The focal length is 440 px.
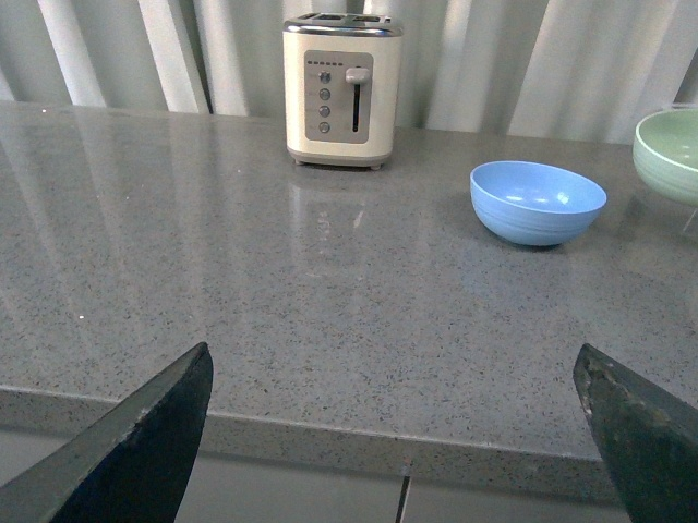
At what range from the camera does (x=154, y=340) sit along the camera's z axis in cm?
31.1

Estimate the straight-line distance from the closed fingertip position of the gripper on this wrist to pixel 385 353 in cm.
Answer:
20.9

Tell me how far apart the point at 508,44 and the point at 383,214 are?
0.465 metres

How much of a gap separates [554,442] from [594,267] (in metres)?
0.226

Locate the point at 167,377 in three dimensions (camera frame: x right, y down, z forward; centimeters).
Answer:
(-3.5, 2.1, 8.4)

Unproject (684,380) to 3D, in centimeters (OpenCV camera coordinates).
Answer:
(22.9, 7.7, 29.4)

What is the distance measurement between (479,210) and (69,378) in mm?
378

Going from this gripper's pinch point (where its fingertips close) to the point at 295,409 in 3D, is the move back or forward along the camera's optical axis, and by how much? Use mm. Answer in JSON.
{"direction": "forward", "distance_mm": 162}

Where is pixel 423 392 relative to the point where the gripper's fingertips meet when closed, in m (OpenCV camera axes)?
(0.039, 0.058, 0.176)

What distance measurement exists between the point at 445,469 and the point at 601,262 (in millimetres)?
282

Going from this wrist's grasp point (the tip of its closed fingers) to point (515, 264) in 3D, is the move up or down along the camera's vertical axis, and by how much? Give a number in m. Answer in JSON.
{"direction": "up", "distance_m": 0.025}

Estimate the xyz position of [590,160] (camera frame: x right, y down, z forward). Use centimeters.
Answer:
(39.5, -17.6, 70.5)

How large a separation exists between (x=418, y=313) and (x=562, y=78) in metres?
0.625

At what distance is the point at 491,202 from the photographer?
1.362 ft

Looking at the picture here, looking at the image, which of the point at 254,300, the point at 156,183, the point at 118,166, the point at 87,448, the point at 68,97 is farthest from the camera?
the point at 68,97

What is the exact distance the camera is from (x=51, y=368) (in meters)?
0.285

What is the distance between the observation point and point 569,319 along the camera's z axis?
1.134 feet

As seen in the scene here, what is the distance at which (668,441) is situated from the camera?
74mm

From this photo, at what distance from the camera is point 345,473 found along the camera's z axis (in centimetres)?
27.0

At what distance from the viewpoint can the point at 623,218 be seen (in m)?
0.510

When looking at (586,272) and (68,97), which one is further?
(68,97)

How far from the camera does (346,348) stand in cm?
30.9

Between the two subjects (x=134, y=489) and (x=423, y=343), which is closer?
(x=134, y=489)

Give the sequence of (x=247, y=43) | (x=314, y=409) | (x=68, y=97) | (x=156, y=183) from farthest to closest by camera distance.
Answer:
(x=68, y=97)
(x=247, y=43)
(x=156, y=183)
(x=314, y=409)

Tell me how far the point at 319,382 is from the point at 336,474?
2.23 inches

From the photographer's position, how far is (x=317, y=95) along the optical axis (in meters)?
0.542

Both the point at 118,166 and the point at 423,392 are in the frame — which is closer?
the point at 423,392
